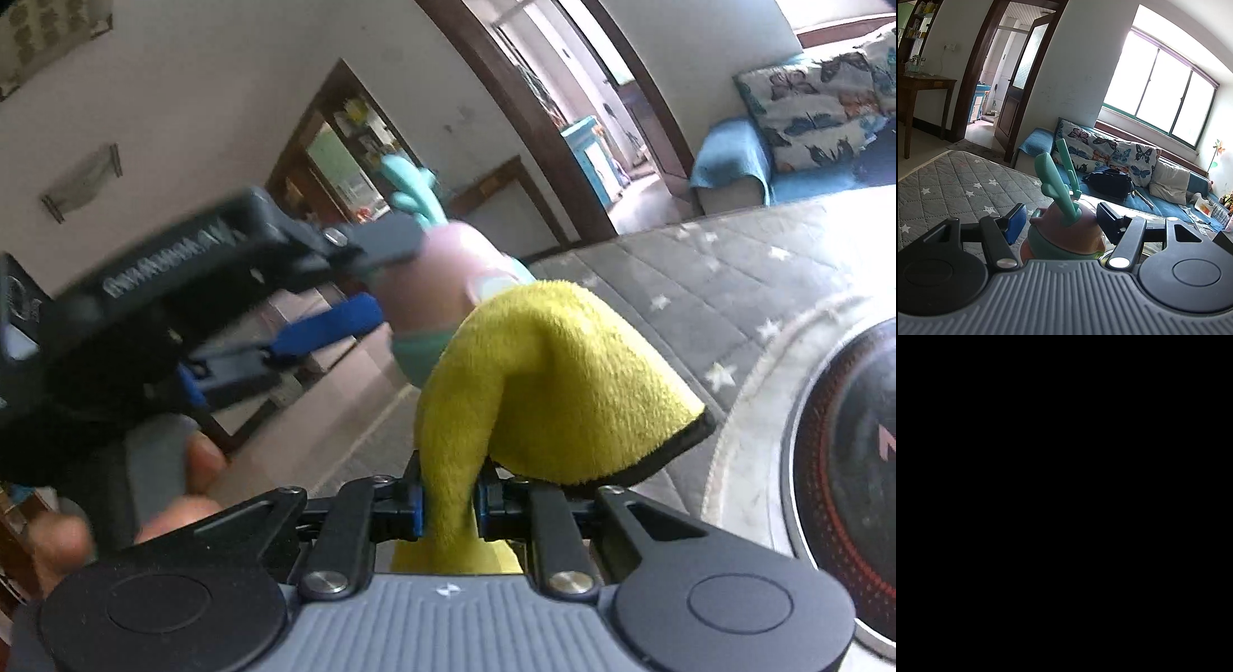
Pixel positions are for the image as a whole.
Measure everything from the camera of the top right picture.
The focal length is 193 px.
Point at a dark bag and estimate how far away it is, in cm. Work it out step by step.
Position in the image: (1108, 180)
Edges: (1088, 174), (1133, 190)
Apparent size = √((1133 - 1088)² + (190 - 174)²) = 48 px
Physical size ≈ 41.0 cm
Depth = focal length × physical size / apparent size = 193 × 41.0 / 48 = 164.9 cm
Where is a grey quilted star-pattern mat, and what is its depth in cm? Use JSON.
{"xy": [938, 185], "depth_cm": 37.7}
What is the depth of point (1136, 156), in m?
1.91
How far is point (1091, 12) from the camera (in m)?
1.63
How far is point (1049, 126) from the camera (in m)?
2.06
